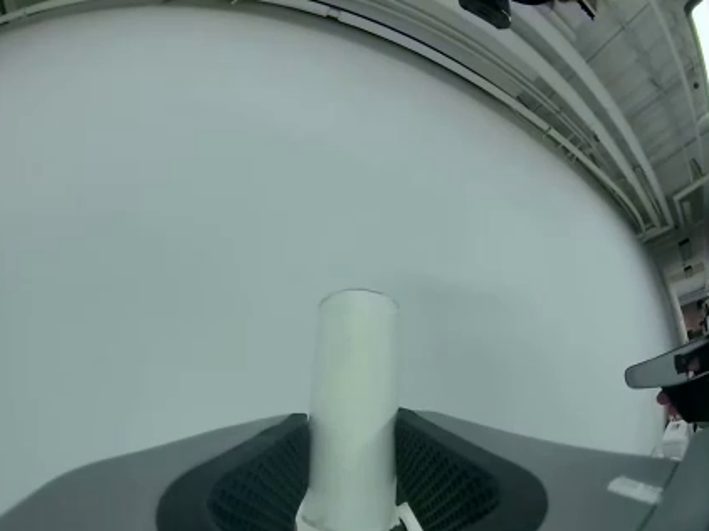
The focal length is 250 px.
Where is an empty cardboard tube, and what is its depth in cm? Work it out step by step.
Location: (357, 407)
Opposite edges: (309, 411), (397, 412)
Size in pixels = √((397 - 309)² + (412 - 411)²) = 88 px
True size ≈ 4.0 cm
Depth = focal length · true size / size in pixels = 250 · 4.0 / 88 = 11.4 cm
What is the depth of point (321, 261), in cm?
39.8
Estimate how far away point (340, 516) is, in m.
0.09
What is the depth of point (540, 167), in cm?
99.7
